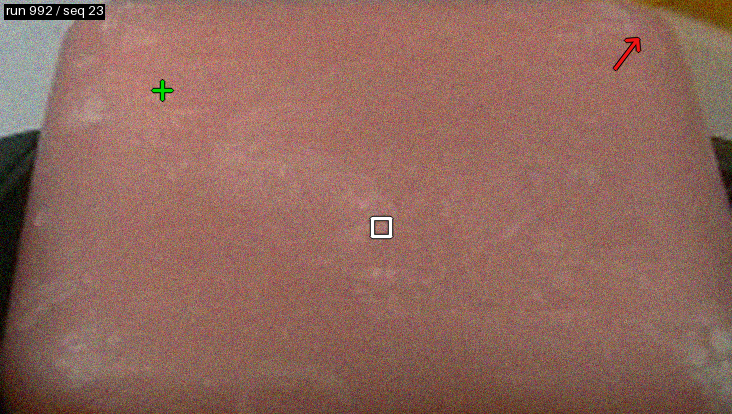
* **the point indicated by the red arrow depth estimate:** 3 in
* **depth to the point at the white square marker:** 3 in
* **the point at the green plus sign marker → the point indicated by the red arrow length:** 2 in
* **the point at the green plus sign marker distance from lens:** 3 in
